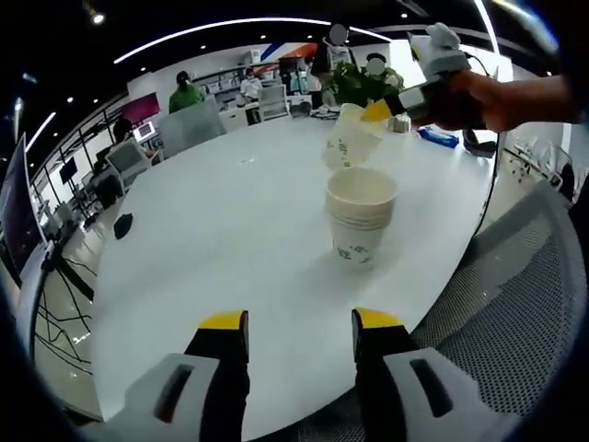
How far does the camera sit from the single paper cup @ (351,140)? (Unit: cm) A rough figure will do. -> 24 cm
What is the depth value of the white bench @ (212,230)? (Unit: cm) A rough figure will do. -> 33 cm
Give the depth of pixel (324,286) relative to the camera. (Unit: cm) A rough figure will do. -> 23 cm
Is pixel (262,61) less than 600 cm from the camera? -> yes
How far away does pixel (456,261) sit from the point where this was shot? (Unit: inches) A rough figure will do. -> 8 in
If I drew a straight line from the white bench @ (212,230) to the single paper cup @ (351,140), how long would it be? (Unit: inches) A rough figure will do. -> 11 in
